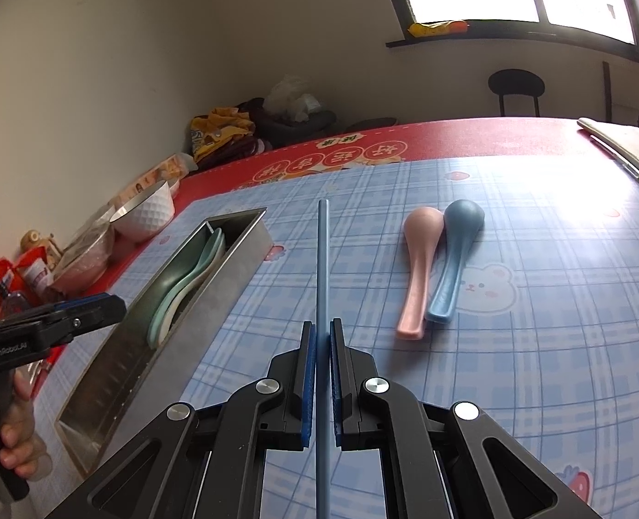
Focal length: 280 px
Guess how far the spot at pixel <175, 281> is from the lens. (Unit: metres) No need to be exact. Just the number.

0.27

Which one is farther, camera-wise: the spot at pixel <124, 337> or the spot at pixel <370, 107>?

spot at pixel <370, 107>

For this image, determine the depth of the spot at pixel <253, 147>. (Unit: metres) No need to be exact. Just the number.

0.88

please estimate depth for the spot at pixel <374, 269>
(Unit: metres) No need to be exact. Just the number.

0.22

